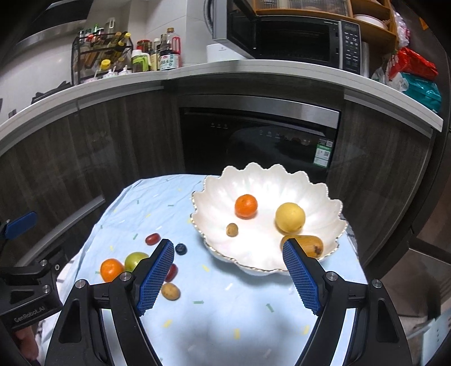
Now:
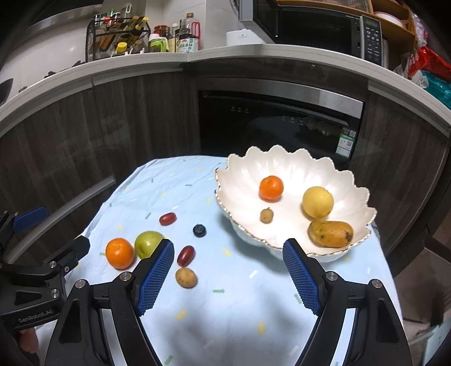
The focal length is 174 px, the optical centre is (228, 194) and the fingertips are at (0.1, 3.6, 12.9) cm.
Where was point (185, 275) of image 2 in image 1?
[169, 290]
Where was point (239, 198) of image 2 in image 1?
[215, 217]
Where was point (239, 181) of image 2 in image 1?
[216, 201]
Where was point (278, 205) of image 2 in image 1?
[253, 221]
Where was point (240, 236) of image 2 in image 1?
[214, 255]
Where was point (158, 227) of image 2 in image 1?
[145, 247]
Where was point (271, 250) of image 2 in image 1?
[240, 267]
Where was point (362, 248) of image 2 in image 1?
[335, 258]
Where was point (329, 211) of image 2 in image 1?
[300, 226]
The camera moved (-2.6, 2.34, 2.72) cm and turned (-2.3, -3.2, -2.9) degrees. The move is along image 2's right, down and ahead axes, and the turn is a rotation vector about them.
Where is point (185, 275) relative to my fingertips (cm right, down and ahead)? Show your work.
In image 1: (169, 290)
Lens distortion: too large to triangulate
Depth by eye: about 19.1 cm
Right of the camera: about -5.2 cm
Down from the camera: about 9.9 cm
Offset = (right, down, depth) - fingertips = (-5.2, 9.9, 19.1) - (0.1, 3.6, 12.9) = (-5.3, 6.3, 6.2) cm
Between the fingers? no
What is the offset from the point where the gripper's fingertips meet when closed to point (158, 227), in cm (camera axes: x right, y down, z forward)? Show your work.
In image 1: (145, 247)
Lens distortion: too large to triangulate
Depth by eye: about 27.3 cm
Right of the camera: about -11.7 cm
Down from the camera: about 5.6 cm
Offset = (right, down, depth) - fingertips = (-11.7, 5.6, 27.3) - (0.1, 3.6, 12.9) = (-11.8, 2.0, 14.4) cm
Between the fingers? no
